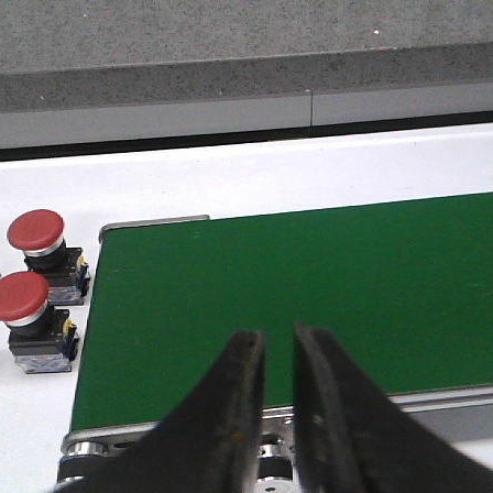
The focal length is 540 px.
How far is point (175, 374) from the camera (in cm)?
30.5
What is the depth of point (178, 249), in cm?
37.1
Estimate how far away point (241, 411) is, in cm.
8.2
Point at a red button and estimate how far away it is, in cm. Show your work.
Pixel: (36, 230)
Edges: (9, 229), (63, 229)
Apparent span = 63 − 9 = 54 px
Actual span ≈ 3.7 cm
Distance = focal length × actual span / apparent span = 540 × 3.7 / 54 = 37.0 cm
